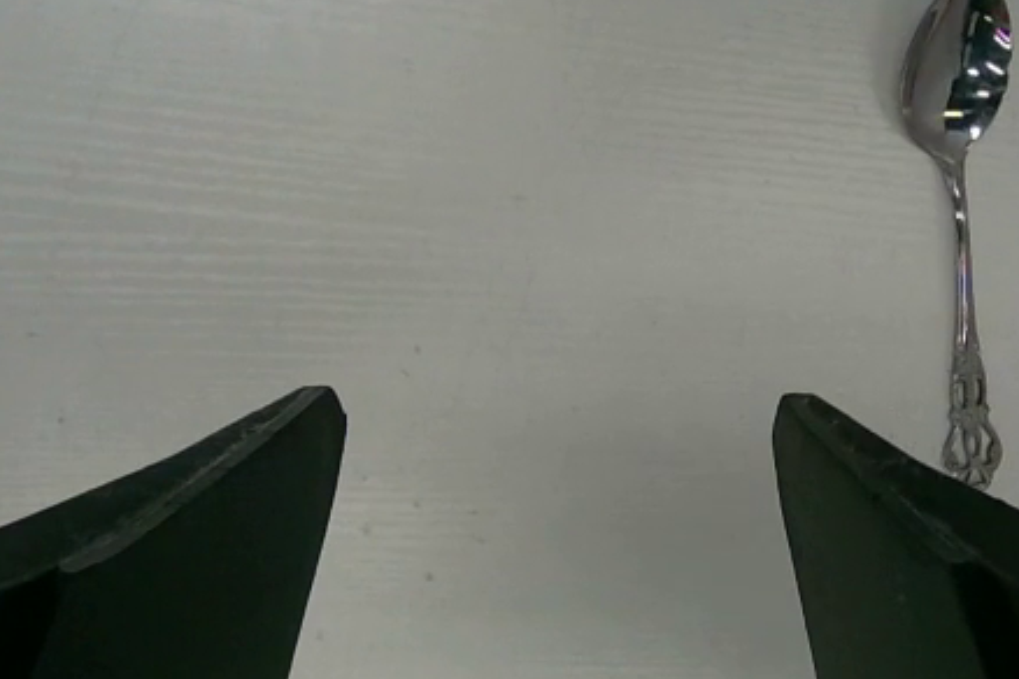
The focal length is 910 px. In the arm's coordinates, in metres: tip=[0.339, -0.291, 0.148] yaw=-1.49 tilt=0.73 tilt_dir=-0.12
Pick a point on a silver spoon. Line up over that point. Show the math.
Silver spoon: at (959, 236)
Spot straight below the gripper: (502, 292)
Gap right in the image ≈ 0.142 m
Gap up in the image ≈ 0.016 m
Image right, in the arm's axes = (cos(yaw), sin(yaw)) = (cos(-1.49), sin(-1.49)) = (0.081, -0.997)
Image up, in the arm's axes = (-sin(yaw), cos(yaw)) = (0.997, 0.081)
Move = gap right × image right + gap up × image up = 0.142 × (0.081, -0.997) + 0.016 × (0.997, 0.081) = (0.027, -0.140) m
Target = tip + move = (0.339, -0.291) + (0.027, -0.140) = (0.366, -0.431) m
Length of the move = √(0.027² + (-0.140)²) = 0.143 m
Lined up before the move (within 0.02 m)? 0.143 ≥ 0.02, so no
